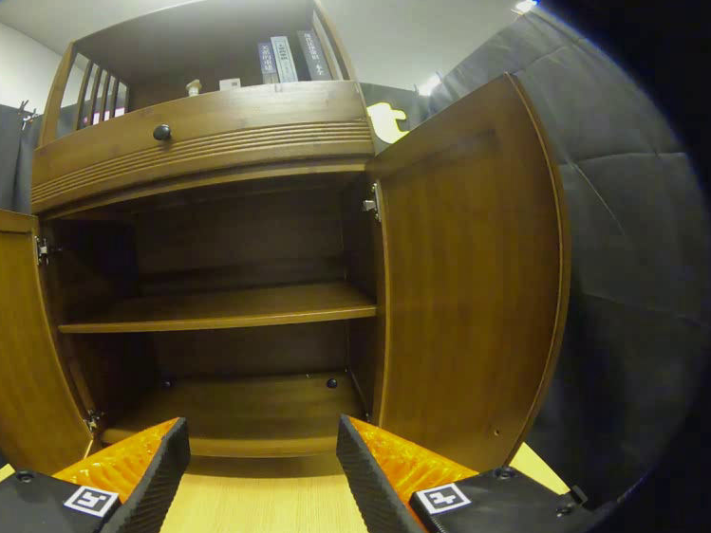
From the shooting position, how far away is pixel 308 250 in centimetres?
71.2

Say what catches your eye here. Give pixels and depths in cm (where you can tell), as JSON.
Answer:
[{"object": "bare shelves", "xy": [222, 309]}, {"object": "dark knob", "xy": [162, 133], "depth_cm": 29.9}, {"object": "brown shoe cabinet", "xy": [222, 137], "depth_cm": 32.7}]

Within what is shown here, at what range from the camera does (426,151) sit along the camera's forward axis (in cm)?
23.9

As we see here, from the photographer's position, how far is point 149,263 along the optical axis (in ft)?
1.995

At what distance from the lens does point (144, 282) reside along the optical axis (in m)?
0.606

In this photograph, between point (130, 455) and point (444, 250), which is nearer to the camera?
point (130, 455)

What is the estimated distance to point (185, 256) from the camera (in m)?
0.635

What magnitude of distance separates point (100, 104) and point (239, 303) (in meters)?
0.712

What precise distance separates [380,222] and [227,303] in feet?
0.944

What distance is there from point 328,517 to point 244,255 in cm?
64.6

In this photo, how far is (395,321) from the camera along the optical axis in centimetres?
36.1

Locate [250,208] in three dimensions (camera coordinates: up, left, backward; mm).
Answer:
(159, 238, -668)

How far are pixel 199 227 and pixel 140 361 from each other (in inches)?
16.42

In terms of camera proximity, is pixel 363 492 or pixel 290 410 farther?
pixel 290 410

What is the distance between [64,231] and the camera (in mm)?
337

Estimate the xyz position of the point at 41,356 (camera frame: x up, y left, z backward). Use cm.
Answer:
(-14.6, 45.4, -24.8)

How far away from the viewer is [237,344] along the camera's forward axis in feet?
2.340

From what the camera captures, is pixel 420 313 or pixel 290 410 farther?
pixel 290 410
